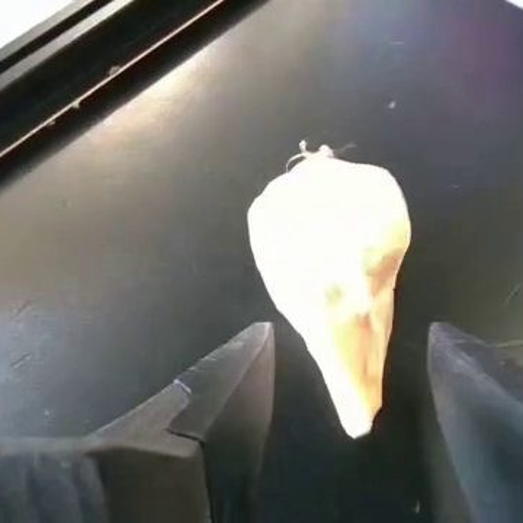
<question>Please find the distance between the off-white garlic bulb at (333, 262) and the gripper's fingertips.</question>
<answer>Something like 0.023 metres.</answer>
